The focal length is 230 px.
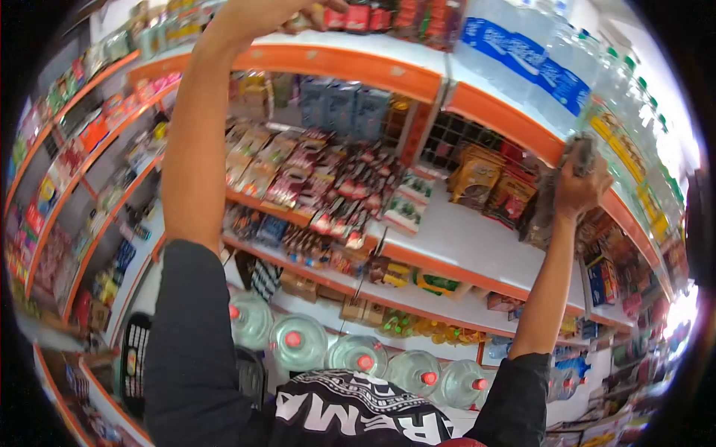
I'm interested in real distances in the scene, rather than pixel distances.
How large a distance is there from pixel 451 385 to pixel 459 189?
90.9 centimetres

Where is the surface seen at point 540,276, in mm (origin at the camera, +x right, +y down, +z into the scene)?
(281, 76, 255)

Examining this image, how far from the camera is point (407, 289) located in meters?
0.900

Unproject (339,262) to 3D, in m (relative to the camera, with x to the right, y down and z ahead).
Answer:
(-0.062, 0.137, 0.862)

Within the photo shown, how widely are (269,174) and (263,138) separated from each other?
144 millimetres

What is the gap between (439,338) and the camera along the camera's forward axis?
1.072 m

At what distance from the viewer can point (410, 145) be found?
651mm

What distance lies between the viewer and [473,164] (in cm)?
57.5

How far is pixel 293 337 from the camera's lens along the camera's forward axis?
0.766 metres

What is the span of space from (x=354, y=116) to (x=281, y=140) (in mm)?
244

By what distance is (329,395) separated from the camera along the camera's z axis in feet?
0.704

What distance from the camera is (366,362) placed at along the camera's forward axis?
0.762 metres

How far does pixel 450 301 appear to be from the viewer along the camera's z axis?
2.908 feet

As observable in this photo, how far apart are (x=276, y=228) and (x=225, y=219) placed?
238 millimetres

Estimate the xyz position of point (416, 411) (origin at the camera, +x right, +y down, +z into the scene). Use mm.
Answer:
(79, 238, 216)

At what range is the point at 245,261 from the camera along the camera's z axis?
1105mm
